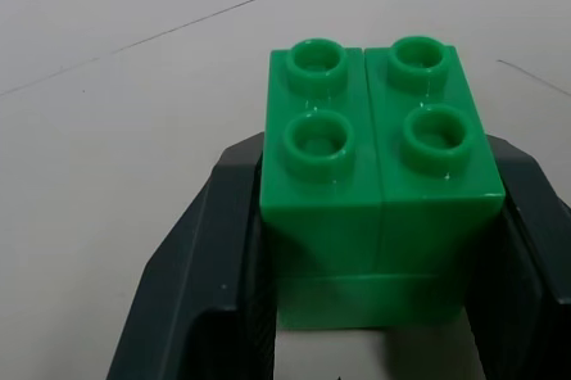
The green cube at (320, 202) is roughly sixteen millimetres across.
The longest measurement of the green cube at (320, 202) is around thirty-eight millimetres.
